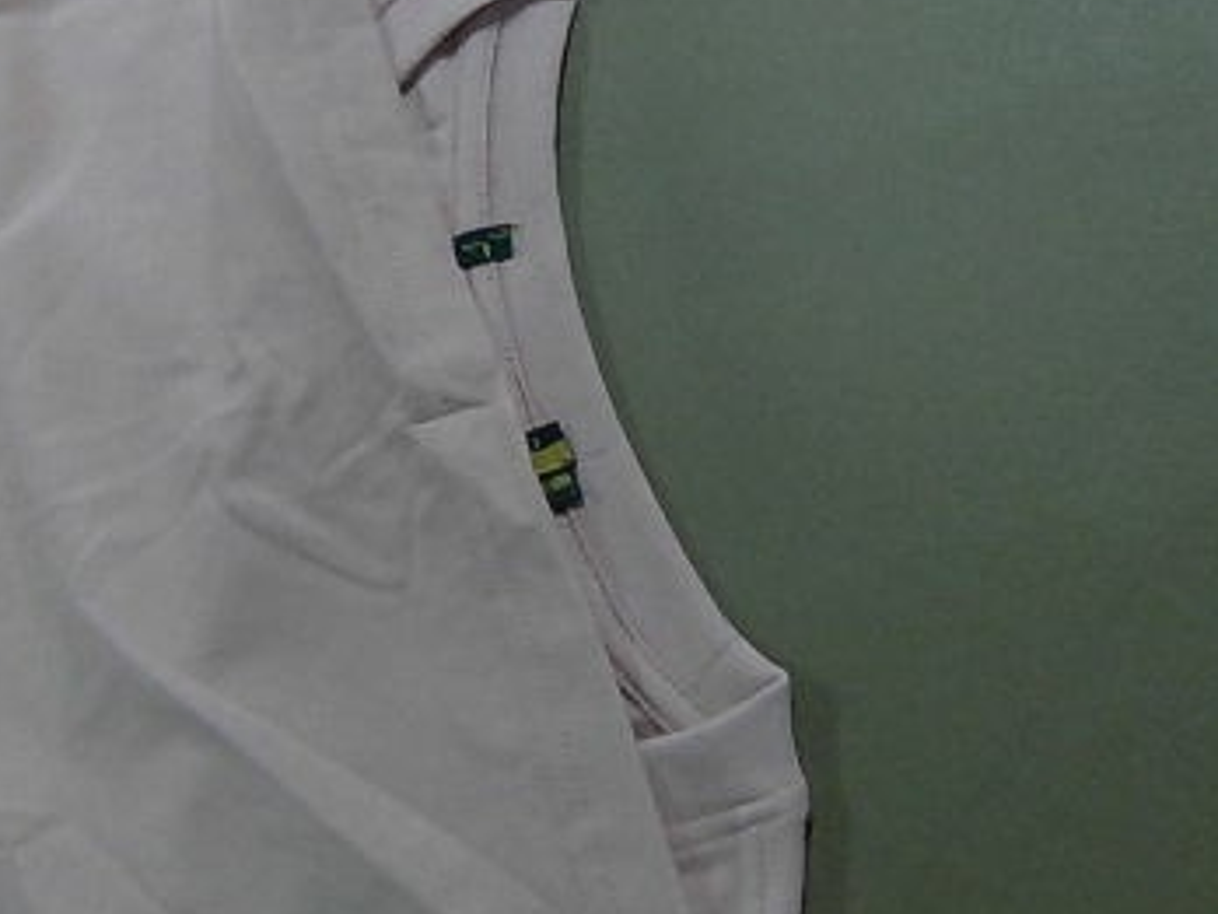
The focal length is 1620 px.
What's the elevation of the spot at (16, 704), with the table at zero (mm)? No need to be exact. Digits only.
0

